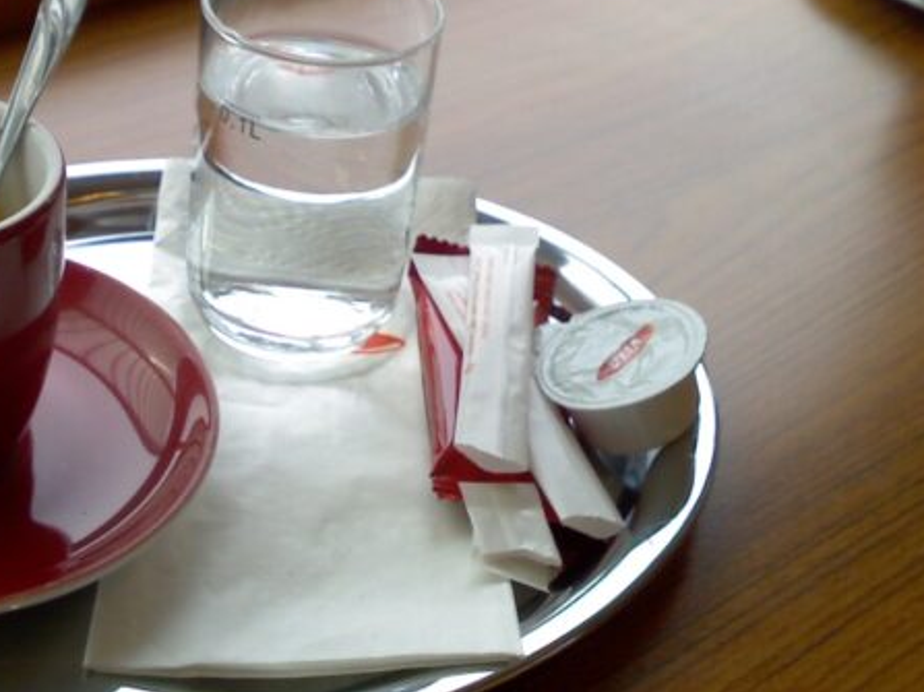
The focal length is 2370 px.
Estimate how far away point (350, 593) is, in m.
0.538
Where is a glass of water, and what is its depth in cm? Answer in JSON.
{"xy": [306, 147], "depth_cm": 59.3}
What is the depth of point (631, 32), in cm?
79.6
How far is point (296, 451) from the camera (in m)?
0.579
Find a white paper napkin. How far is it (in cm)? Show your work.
Location: (304, 525)
Endpoints: (189, 166), (346, 670)
Size in the image = sqrt((346 - 189)**2 + (670 - 166)**2) = 528 px
Physical size ~ 12.2 cm
Depth = focal length * physical size / size in the image = 2370 * 12.2 / 528 = 54.8 cm
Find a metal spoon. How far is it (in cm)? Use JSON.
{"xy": [36, 69], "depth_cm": 54.1}
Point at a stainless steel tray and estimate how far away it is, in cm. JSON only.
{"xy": [44, 649], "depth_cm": 52.3}
